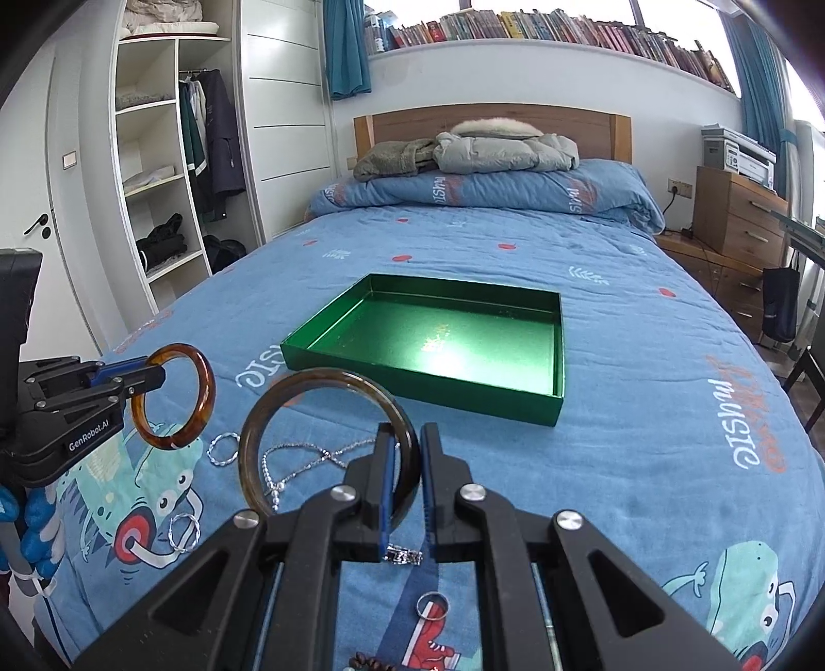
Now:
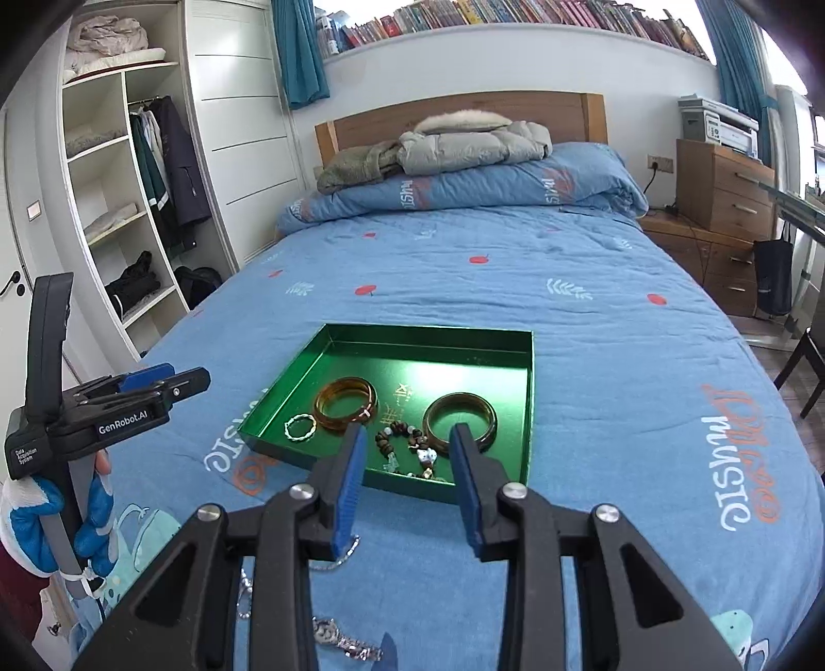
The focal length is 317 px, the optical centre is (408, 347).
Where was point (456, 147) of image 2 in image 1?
[489, 151]
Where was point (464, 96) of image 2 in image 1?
[499, 105]
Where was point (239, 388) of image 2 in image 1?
[277, 323]
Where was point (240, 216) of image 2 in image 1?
[272, 194]
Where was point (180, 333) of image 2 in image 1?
[212, 284]
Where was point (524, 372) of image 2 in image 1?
[550, 326]
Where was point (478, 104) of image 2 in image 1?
[511, 113]
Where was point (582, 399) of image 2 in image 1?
[602, 349]
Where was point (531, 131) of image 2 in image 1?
[561, 143]
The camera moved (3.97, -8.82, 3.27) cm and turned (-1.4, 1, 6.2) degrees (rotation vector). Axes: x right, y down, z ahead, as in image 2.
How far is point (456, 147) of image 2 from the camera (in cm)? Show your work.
Same point in image 1: (489, 151)
Lens distortion: too large to triangulate
Depth by eye ≈ 100.3 cm
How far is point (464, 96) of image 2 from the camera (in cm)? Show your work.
Same point in image 1: (499, 105)
Lens distortion: too large to triangulate
Depth by eye ≈ 118.4 cm
